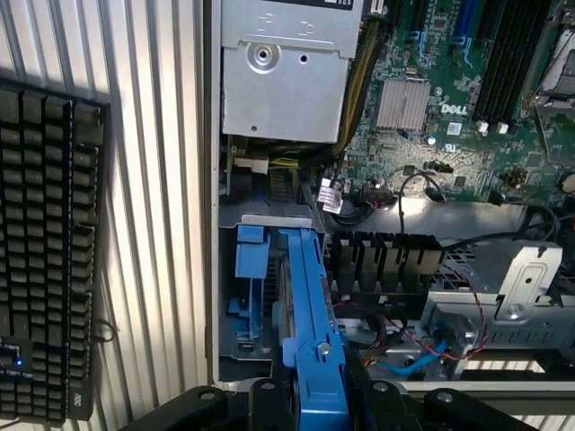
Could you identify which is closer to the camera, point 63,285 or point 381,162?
point 381,162

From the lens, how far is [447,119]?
33.3 cm

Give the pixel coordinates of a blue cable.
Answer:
[409,369]

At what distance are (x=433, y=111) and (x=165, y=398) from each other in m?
0.507

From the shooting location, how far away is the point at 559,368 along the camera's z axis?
35.0 cm

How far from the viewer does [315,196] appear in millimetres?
287

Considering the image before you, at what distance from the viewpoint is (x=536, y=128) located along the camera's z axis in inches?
12.66

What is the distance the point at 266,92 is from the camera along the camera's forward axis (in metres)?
0.179

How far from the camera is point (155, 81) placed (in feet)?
1.067

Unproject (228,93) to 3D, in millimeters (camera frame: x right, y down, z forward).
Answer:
(-29, -63, 178)

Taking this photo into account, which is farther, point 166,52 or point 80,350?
point 80,350

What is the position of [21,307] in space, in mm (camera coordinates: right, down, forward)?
(-291, 96, 383)

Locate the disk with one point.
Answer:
(309, 296)

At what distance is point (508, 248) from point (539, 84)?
6.01 inches

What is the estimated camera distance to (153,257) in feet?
1.332

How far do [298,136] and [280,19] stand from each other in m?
0.056

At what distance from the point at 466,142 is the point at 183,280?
343 mm

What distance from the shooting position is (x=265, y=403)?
3.44 inches

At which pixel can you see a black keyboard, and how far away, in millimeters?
[45,252], 359 millimeters

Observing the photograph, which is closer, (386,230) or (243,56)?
(243,56)
